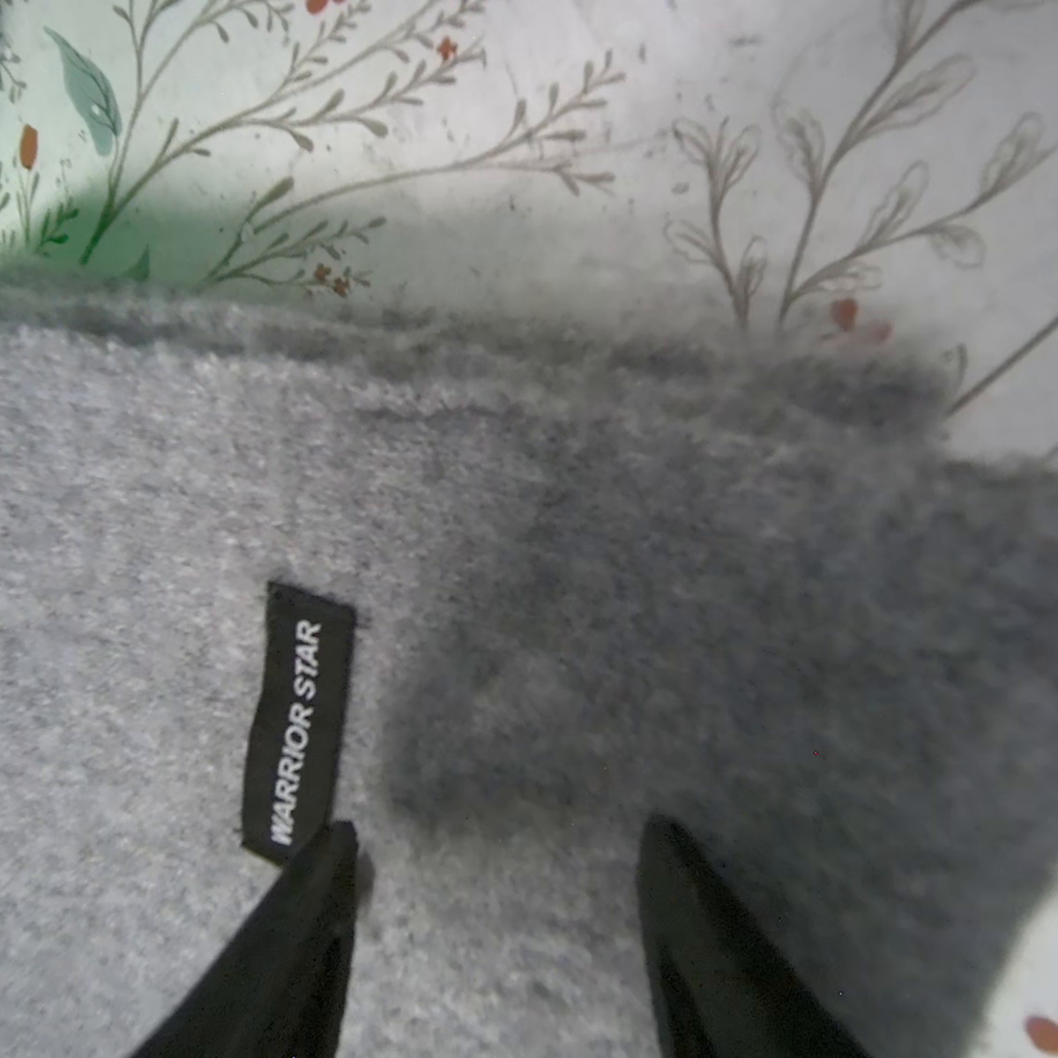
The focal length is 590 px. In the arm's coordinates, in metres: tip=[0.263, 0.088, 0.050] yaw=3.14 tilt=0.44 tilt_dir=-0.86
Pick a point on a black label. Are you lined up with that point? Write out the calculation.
Black label: pixel (301, 724)
Where the gripper would land: (517, 844)
Error right in the picture ~ -0.040 m
Error up in the picture ~ 0.015 m
Picture right, in the arm's axes = (cos(yaw), sin(yaw)) = (cos(3.14), sin(3.14)) = (-1.000, 0.002)
Picture up, in the arm's axes = (-sin(yaw), cos(yaw)) = (-0.002, -1.000)
Move = error right * picture right + error up * picture up = -0.040 * (-1.000, 0.002) + 0.015 * (-0.002, -1.000) = (0.040, -0.015) m
Goal = tip + move = (0.263, 0.088) + (0.040, -0.015) = (0.303, 0.073) m
Distance to move = sqrt(0.040**2 + (-0.015)**2) = 0.043 m
Lined up (within 0.02 m)? 0.043 >= 0.02, so no
